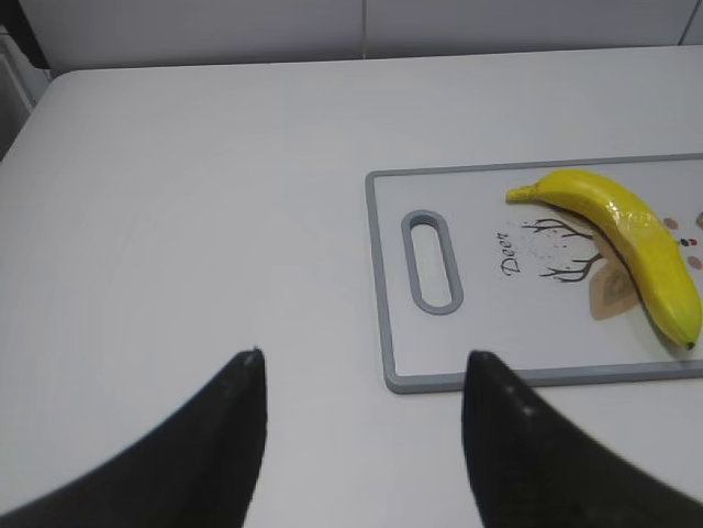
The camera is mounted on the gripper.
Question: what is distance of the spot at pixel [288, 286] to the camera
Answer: Depth: 0.436 m.

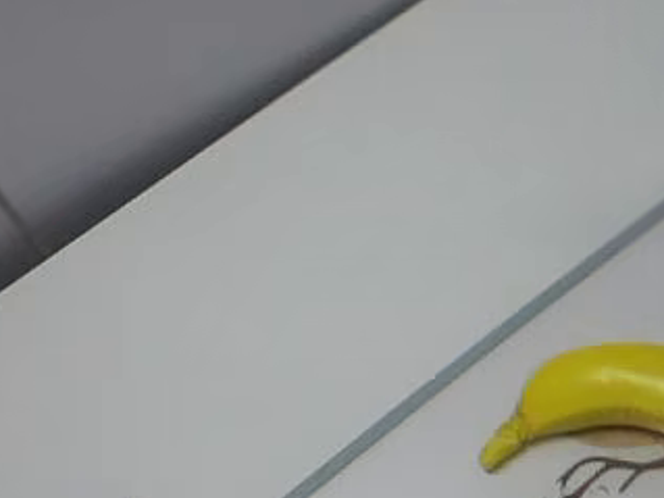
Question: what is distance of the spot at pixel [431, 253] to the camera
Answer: Depth: 0.532 m.

